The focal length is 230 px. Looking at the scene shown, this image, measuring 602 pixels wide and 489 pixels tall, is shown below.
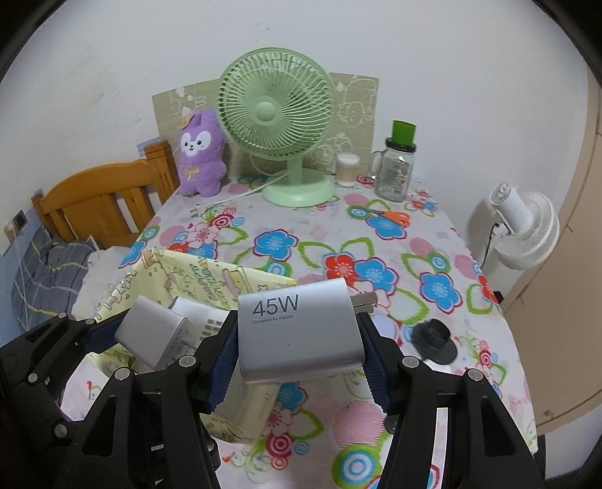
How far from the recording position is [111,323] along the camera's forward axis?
0.351ft

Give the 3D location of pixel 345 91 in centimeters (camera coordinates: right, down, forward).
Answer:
(11.2, -40.5, 45.0)

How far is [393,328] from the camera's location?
0.873ft

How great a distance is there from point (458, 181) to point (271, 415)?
787 millimetres

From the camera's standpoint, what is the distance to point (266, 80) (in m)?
0.281

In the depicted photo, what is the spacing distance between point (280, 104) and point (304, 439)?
0.443m

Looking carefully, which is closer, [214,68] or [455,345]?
[455,345]

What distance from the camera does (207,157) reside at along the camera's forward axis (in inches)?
18.88

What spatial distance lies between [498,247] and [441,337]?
1.938 feet

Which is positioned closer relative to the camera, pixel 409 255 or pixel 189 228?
pixel 409 255

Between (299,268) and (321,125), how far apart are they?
0.238 m

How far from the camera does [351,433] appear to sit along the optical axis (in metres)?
0.186

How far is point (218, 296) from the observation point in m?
0.262

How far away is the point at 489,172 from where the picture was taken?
0.543 m

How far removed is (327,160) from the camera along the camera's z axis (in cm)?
58.4

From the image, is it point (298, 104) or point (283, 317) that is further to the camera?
point (298, 104)

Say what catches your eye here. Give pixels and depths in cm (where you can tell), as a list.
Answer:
- white fan (523, 230)
- flowered tablecloth (376, 241): 40.2 cm
- yellow box (210, 270): 23.7 cm
- white charger (152, 328): 11.2 cm

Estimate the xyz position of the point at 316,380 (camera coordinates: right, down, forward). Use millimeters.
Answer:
(20, 138, 233)
